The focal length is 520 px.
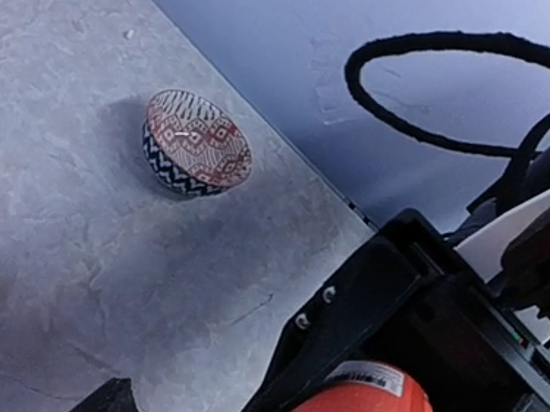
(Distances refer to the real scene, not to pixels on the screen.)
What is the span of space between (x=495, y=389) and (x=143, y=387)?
264 mm

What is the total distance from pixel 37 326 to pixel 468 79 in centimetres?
58.6

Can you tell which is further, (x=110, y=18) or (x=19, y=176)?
(x=110, y=18)

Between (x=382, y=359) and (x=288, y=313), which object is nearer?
(x=382, y=359)

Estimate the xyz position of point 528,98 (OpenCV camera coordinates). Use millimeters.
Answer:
(336, -140, 620)

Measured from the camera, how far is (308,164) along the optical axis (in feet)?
2.493

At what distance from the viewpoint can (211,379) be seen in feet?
1.287

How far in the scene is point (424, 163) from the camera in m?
0.713

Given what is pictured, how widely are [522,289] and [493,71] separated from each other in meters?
0.574

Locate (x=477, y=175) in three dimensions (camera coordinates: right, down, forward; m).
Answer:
(0.284, -0.041, 0.689)

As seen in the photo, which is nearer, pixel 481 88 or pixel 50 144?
pixel 50 144

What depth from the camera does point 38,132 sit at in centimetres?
42.8

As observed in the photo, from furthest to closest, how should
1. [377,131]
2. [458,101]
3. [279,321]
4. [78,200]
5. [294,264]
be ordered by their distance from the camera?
1. [377,131]
2. [458,101]
3. [294,264]
4. [279,321]
5. [78,200]

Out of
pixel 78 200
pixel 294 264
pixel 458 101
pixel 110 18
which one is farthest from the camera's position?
pixel 458 101

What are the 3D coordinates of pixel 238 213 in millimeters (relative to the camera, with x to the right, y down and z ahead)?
(-38, 8, 542)

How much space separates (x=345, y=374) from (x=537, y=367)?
7.4 cm

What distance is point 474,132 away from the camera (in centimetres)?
67.0

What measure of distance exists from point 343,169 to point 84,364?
52.0 centimetres

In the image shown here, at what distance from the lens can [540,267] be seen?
0.419ft

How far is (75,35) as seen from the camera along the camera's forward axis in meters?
0.542

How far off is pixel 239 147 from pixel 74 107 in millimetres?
172

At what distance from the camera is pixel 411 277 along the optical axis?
0.536ft

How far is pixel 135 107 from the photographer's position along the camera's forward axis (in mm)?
539
